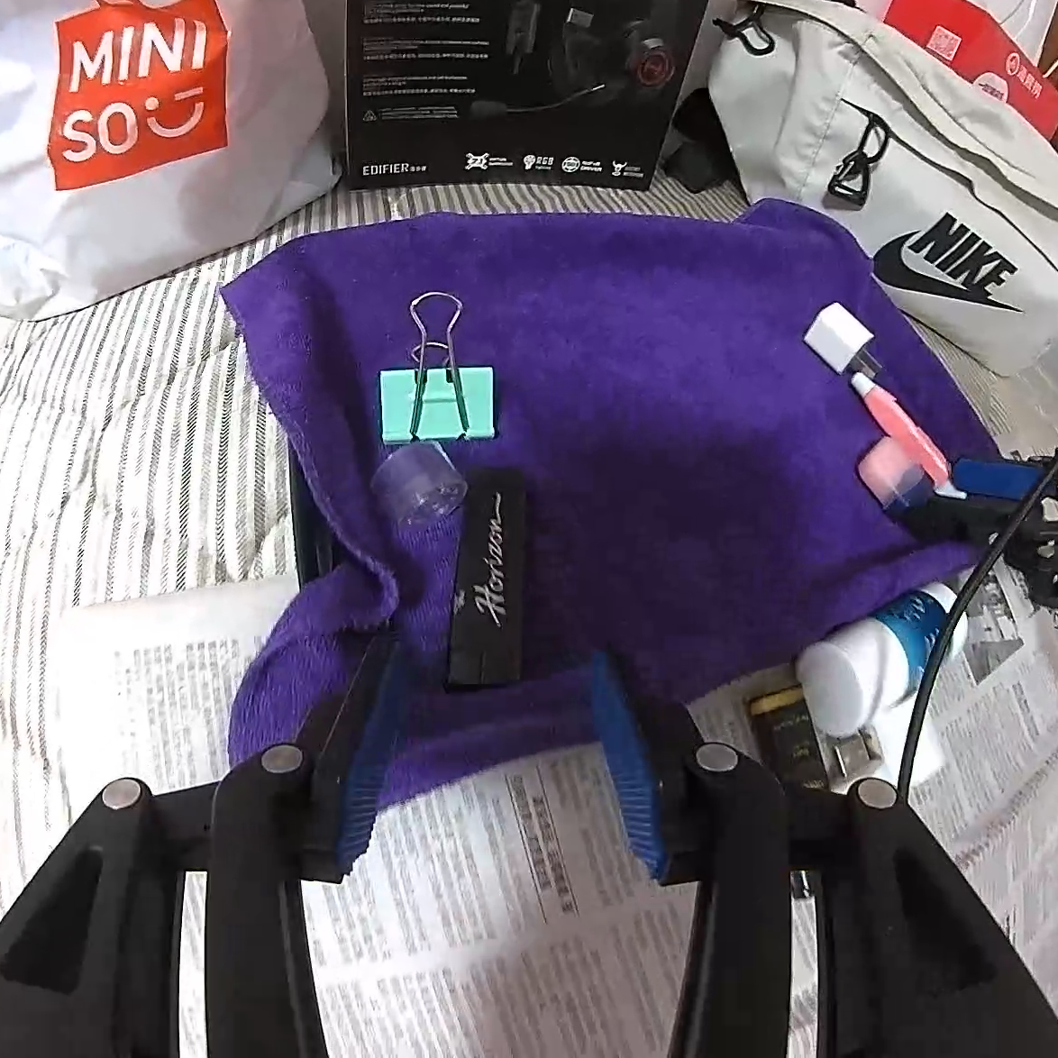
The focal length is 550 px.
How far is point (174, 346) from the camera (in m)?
0.228
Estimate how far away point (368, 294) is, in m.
0.226
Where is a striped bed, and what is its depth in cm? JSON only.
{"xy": [129, 446], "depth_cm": 19.8}
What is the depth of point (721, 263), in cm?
27.0
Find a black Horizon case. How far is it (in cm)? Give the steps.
Location: (491, 577)
Endpoints: (455, 578), (523, 581)
Size in the image = sqrt((523 - 455)^2 + (581 - 578)^2) = 68 px
True size ≈ 2.1 cm
Distance = focal length * true size / size in the image = 550 * 2.1 / 68 = 17.0 cm
